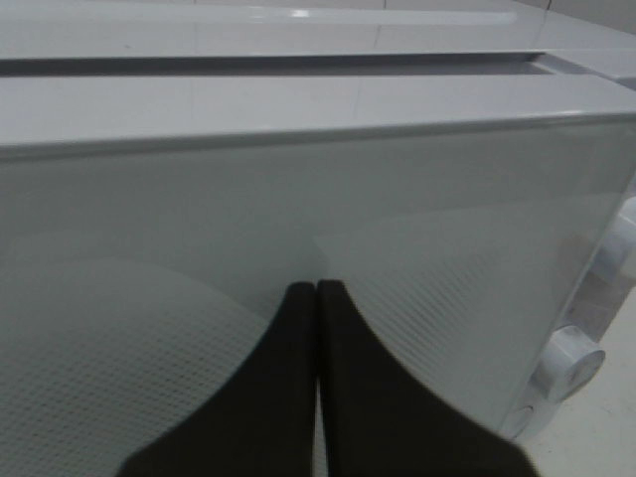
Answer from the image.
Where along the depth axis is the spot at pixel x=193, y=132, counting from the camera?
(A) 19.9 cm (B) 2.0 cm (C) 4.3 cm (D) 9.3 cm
(D) 9.3 cm
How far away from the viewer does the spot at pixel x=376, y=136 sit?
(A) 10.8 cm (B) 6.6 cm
(A) 10.8 cm
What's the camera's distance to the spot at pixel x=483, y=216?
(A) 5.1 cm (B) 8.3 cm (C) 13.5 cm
(C) 13.5 cm
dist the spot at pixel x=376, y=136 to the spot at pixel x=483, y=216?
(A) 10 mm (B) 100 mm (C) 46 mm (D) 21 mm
(C) 46 mm
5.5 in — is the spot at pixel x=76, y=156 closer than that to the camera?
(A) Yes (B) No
(A) Yes
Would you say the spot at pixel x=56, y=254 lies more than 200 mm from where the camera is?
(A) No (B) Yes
(A) No
